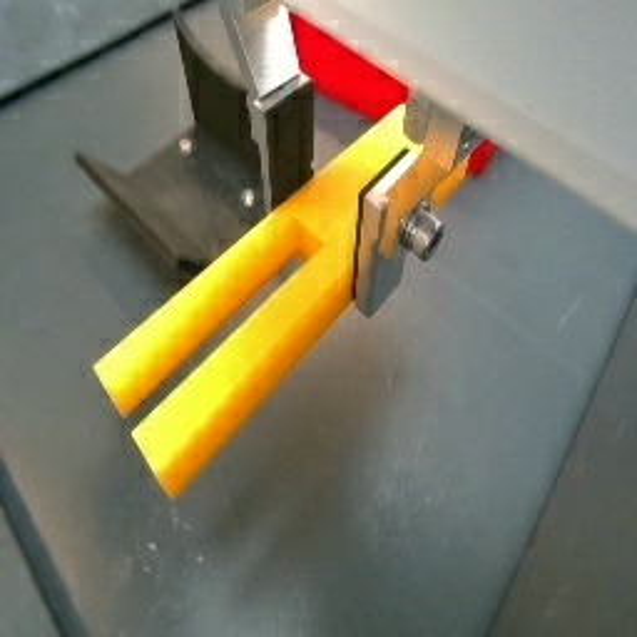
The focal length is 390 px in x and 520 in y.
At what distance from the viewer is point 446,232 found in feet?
0.917

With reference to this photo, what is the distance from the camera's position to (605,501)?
0.547ft

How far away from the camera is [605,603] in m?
0.142

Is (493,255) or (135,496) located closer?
(135,496)

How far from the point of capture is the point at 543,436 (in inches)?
8.14

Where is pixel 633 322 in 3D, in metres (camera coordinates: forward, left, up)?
(0.226, -0.189, -0.002)

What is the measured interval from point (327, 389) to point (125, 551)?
119 millimetres

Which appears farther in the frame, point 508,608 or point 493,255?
point 493,255

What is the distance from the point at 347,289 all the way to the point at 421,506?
0.330 feet

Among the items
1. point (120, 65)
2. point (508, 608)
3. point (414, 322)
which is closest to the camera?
point (508, 608)

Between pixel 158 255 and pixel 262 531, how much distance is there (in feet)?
0.544

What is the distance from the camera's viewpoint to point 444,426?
0.692 ft

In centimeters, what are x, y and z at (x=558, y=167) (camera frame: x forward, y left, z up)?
(6.2, -4.0, 1.8)

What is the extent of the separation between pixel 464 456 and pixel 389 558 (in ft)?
0.188

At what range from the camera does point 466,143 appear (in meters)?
0.106

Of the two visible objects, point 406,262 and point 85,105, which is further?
point 85,105

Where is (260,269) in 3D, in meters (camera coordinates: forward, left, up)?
(0.147, 0.019, 0.014)

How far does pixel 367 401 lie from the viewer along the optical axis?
0.219 metres

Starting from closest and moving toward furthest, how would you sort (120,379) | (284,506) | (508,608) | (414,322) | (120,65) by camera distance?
(120,379)
(508,608)
(284,506)
(414,322)
(120,65)

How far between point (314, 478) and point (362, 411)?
3.9cm

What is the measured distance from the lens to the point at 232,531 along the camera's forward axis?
18.9 centimetres

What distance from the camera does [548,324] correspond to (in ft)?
0.787

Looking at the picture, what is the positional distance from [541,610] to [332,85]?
12.90 inches
